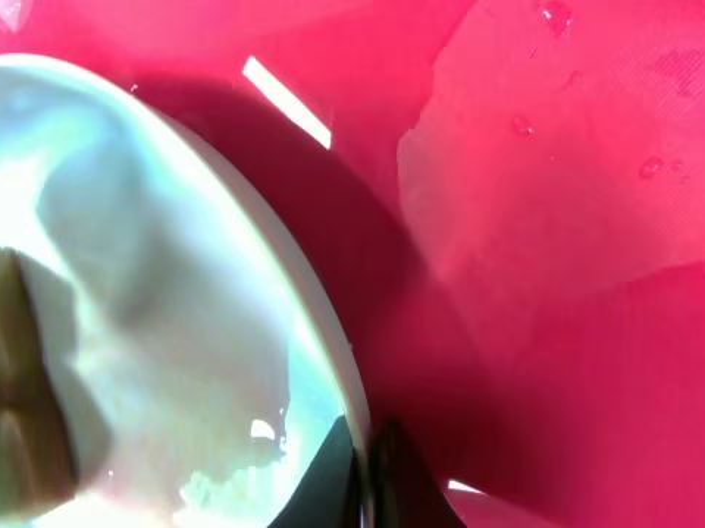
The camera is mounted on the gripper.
How far away does the point at [560, 326] sit from the point where this was shot? Reply in plain English.
Answer:
Estimated at 0.076 metres.
What distance separates the point at [577, 497] from the camera? Reply in plain English.
Answer:
Its depth is about 0.079 metres.
what is distance between the point at [577, 497] and the point at [106, 439]
Reply in plain English.
Answer:
It comes to 0.125 metres.
what is distance of the point at [579, 283] to the camera
Reply in plain English.
Answer:
Approximately 0.073 metres.
